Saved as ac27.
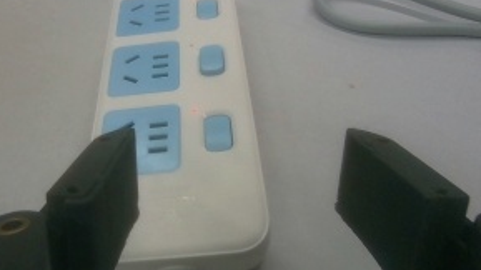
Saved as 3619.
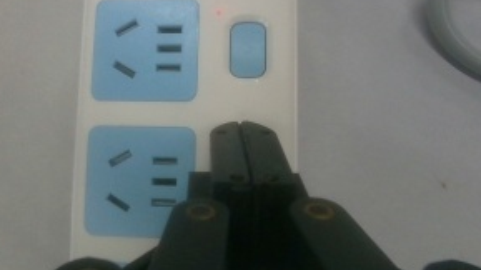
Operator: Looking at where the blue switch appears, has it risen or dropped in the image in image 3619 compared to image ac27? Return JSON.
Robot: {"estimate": "risen"}
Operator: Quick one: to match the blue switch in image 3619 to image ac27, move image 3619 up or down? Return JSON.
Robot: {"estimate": "down"}
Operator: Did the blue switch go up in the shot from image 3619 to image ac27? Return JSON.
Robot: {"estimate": "no"}
